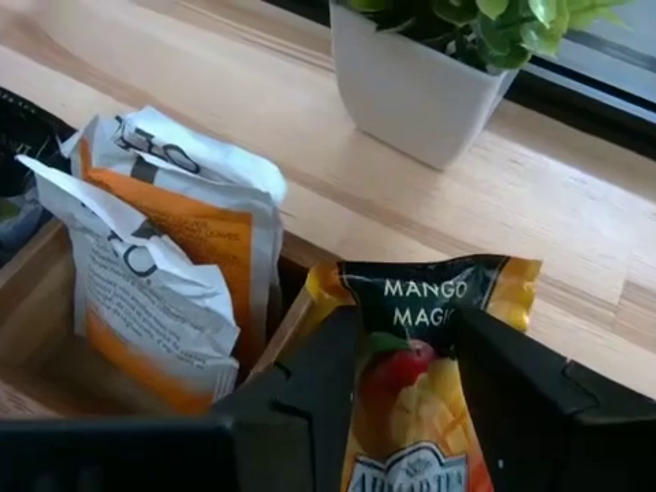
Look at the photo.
Point (x=45, y=160) has a depth from the camera of 13 cm.
The image puts point (x=487, y=406) at a depth of 8 cm.
Of point (x=473, y=330) and point (x=439, y=140), the lower depth value goes to point (x=473, y=330).
From the look of it, point (x=595, y=142) is 21 cm from the camera.
The camera is separated from point (x=547, y=200) by 20 cm.
